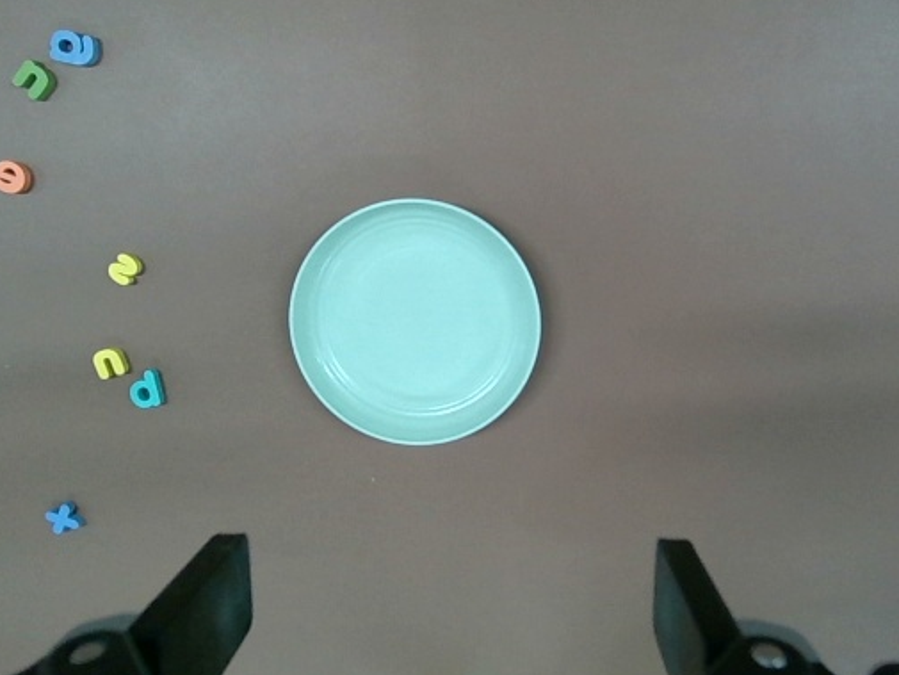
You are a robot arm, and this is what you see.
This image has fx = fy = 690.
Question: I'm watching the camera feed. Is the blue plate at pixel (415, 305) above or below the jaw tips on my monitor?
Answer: above

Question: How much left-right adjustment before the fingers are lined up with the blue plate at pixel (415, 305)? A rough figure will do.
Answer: 6 cm left

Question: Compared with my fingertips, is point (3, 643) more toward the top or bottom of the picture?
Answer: bottom

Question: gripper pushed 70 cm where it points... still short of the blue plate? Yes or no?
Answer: no

